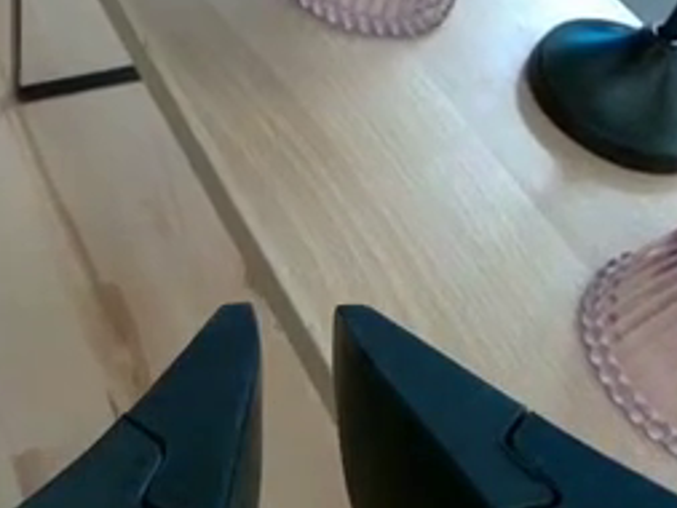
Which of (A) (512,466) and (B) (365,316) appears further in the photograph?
(B) (365,316)

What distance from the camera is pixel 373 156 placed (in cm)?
26.7

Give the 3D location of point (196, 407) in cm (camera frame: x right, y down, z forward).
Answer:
(-1.3, 1.3, 7.6)

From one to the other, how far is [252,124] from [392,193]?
1.83 inches

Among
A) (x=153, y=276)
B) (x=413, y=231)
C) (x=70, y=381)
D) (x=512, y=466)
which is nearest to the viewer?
(x=512, y=466)

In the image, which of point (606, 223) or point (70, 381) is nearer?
point (606, 223)

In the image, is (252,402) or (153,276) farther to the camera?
(153,276)

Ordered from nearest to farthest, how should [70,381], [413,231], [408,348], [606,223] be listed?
[408,348] → [413,231] → [606,223] → [70,381]

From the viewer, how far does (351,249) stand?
24.3 cm

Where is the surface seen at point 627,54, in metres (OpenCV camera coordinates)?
(0.095, -0.067, 0.298)

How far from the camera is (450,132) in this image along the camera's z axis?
0.282m

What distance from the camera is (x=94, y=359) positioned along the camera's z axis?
359 millimetres

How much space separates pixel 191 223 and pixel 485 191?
0.185m

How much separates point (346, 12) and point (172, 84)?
72mm

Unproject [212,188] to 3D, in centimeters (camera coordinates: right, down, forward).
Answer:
(-3.7, -1.9, 24.9)

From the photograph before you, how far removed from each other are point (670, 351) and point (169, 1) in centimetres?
18.5

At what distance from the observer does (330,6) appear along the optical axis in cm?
29.9

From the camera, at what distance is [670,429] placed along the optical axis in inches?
9.14

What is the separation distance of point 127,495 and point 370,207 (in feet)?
0.645

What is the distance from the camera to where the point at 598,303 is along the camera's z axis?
250 millimetres

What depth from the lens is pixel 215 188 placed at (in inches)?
9.76

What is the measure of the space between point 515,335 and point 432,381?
0.527ft

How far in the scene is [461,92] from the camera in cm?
29.6
